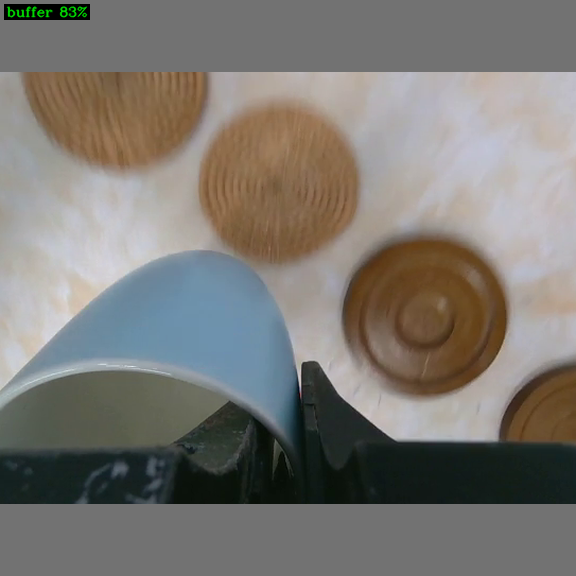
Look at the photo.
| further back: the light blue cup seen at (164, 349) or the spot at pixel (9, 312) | spot at pixel (9, 312) |
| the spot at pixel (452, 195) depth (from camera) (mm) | 269 |
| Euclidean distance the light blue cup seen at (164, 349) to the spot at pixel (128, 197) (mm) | 204 |
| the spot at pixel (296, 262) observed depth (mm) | 274 |
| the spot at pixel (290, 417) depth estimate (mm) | 95 |
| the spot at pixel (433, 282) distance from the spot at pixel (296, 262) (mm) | 91 |
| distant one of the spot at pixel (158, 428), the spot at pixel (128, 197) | spot at pixel (128, 197) |
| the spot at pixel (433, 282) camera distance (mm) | 270 |
